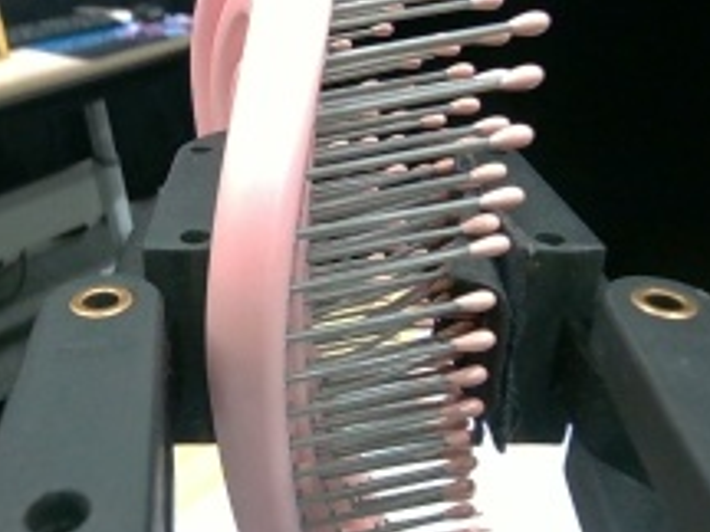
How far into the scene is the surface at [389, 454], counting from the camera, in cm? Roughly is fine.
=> Approx. 10 centimetres.
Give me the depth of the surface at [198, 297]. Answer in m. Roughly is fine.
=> Approx. 0.08 metres.
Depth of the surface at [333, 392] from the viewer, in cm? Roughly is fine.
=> Approx. 10 centimetres.
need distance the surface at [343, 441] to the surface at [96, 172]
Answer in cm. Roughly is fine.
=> Approx. 173 centimetres.
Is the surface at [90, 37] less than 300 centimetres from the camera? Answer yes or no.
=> Yes.
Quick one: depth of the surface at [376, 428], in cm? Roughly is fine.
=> Approx. 10 centimetres.
